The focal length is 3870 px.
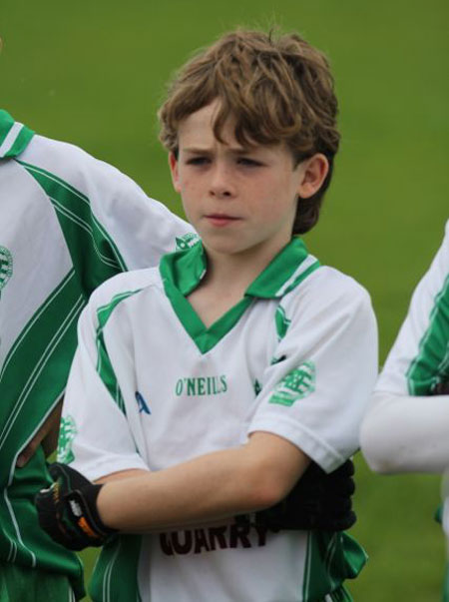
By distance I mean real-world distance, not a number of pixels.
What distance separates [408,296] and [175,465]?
627 inches

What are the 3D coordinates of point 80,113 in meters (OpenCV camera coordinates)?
(-1.29, -1.68, 34.72)

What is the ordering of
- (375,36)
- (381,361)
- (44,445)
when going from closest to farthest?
(44,445)
(381,361)
(375,36)

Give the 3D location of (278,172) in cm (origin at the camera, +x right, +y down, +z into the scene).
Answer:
(11, -26, 780)

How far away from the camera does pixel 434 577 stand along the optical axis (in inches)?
551

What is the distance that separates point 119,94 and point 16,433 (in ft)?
89.4

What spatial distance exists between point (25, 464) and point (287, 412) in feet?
6.08

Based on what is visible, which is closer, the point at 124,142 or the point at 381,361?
the point at 381,361

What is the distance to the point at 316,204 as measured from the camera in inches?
321

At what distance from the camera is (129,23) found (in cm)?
4041

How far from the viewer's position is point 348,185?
1200 inches

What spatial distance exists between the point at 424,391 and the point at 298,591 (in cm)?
68

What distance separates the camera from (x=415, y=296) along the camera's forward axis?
7344mm

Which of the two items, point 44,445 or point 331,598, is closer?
point 331,598

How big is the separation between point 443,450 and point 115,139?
86.3 ft

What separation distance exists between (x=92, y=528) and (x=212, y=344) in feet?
1.54

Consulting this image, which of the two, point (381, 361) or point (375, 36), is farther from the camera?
point (375, 36)

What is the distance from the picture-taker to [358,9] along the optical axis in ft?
132

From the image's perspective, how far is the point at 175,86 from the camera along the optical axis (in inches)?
316

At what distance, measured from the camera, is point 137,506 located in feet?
24.3

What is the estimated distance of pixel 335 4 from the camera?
40.4 metres

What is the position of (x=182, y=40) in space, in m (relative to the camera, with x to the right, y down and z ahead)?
(-0.42, -2.58, 38.28)

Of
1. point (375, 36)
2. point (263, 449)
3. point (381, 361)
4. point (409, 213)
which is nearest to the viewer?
point (263, 449)
